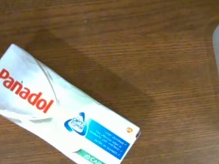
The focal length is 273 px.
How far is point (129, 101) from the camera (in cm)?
24.1
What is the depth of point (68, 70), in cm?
23.7
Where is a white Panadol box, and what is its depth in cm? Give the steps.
Location: (57, 114)
Endpoints: (40, 138), (75, 87)
Span in pixels = √((75 − 40)² + (138 − 87)²) = 62 px
Actual span ≈ 4.6 cm
Depth = focal length × actual span ÷ span in pixels = 273 × 4.6 ÷ 62 = 20.3 cm
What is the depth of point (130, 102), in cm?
24.1
